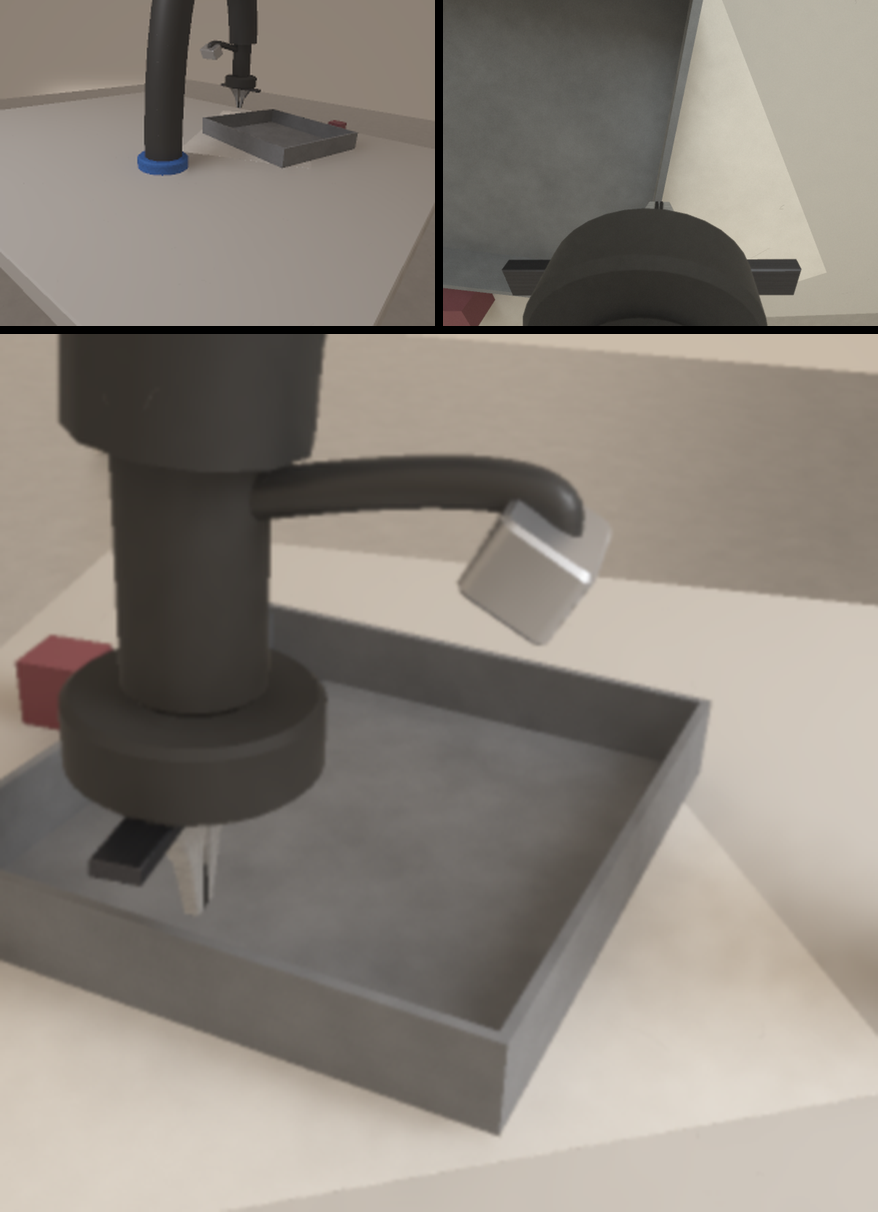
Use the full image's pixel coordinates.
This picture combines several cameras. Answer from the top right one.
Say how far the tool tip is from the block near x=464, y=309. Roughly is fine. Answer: Around 23 centimetres.
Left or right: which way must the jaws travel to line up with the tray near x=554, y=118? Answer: Left.
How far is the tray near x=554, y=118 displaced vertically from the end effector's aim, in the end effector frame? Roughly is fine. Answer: Up 4 centimetres.
